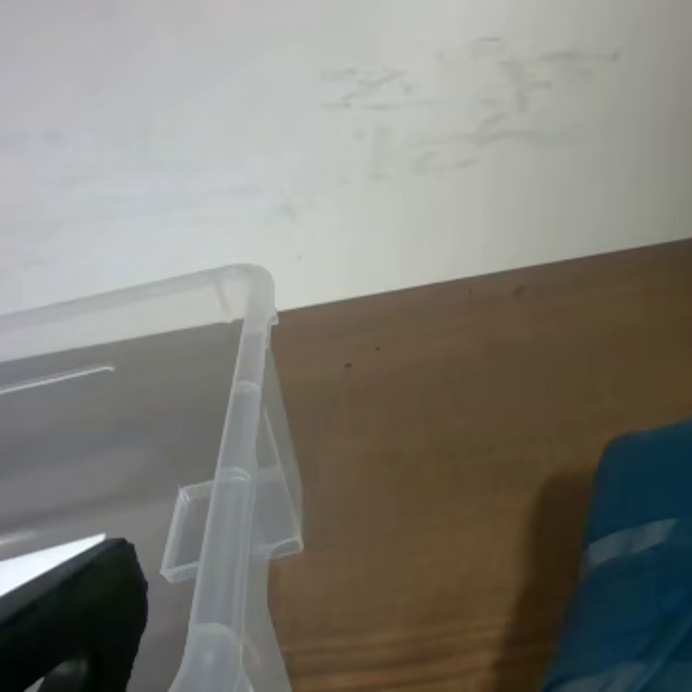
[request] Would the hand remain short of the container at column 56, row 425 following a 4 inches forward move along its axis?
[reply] yes
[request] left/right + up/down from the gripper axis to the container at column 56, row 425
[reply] 8.3 inches to the left and 4.3 inches down
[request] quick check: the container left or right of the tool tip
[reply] left
